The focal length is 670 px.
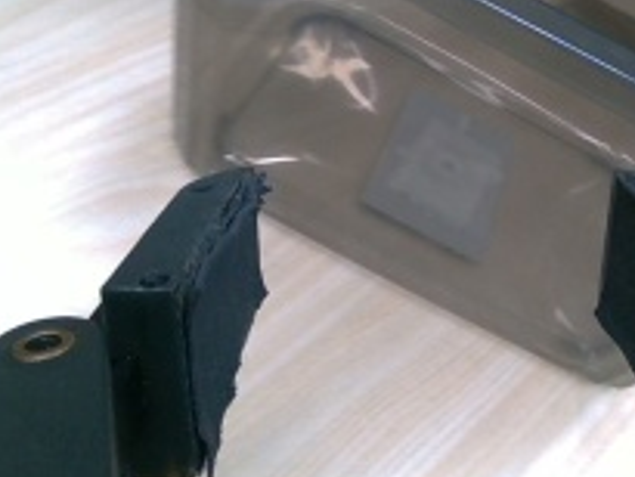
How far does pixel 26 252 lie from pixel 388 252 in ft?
0.376

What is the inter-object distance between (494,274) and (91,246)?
13.0 cm

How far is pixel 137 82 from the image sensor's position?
0.255m

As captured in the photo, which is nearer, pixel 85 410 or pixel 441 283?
pixel 85 410

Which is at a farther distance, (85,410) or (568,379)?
(568,379)

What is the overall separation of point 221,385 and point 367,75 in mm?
109

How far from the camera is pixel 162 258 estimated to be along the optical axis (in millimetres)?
78

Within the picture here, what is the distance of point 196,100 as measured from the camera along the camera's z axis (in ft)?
0.679

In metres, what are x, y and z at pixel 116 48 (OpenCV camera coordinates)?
(-0.077, -0.074, 0.261)

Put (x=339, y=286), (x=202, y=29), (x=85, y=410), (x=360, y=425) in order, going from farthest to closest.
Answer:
(x=339, y=286), (x=360, y=425), (x=202, y=29), (x=85, y=410)

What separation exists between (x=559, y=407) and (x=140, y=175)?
0.166 metres

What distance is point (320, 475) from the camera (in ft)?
0.658

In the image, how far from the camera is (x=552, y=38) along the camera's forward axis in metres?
0.124

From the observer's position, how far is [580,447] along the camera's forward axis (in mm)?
226

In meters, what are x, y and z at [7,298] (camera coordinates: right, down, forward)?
(-0.088, 0.017, 0.203)

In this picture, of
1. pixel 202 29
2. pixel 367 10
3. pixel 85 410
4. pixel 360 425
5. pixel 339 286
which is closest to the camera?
pixel 85 410

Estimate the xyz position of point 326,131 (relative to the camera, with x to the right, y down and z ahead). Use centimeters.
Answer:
(0.3, -3.2, 19.9)

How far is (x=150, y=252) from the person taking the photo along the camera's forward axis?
0.263ft

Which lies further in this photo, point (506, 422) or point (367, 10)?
point (506, 422)

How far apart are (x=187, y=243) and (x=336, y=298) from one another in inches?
6.00

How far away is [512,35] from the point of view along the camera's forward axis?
127 mm

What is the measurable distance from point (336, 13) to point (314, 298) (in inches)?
4.00

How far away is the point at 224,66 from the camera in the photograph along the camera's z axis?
7.51 inches
